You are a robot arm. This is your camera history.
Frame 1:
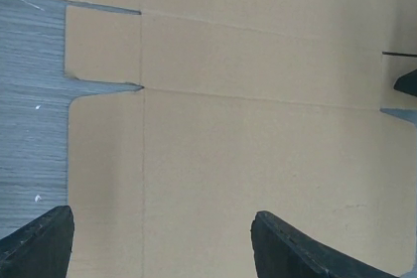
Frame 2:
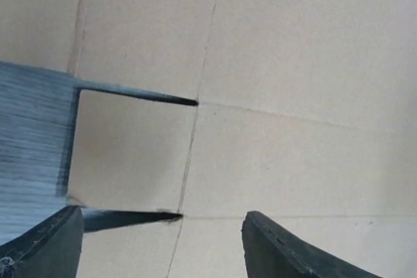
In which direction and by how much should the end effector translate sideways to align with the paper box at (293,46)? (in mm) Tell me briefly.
76mm right, roughly.
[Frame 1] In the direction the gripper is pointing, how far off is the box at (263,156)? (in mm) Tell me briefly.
145mm from the fingertips.
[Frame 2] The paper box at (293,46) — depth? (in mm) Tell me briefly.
222mm, roughly.
